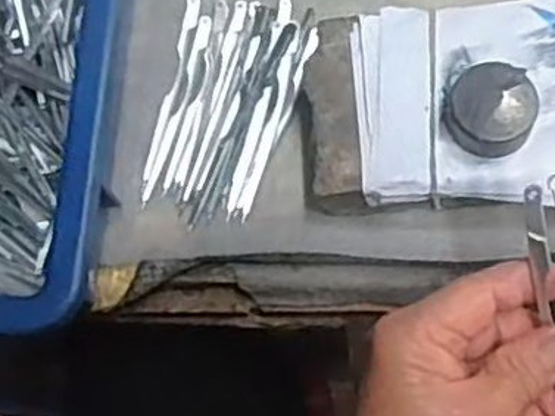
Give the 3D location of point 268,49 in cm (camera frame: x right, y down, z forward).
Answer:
(-0.3, -8.1, 45.6)

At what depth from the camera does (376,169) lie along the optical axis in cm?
40.0

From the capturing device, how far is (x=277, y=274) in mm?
436

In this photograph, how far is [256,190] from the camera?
0.442 meters

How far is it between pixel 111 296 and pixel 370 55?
0.169 metres

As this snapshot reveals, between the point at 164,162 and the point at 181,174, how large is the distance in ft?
0.035

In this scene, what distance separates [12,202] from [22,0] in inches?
3.78

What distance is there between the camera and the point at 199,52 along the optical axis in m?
0.465

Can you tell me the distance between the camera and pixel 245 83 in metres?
0.453

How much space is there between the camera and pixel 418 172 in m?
0.397

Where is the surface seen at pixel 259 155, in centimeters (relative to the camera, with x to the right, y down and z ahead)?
(-0.8, -2.7, 44.5)

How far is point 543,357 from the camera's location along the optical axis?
31.8 cm

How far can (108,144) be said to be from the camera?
45.2 cm

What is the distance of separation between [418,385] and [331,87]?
0.159 meters

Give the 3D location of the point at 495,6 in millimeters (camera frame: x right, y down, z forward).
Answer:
(103, -95, 410)

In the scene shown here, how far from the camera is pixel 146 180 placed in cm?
44.7
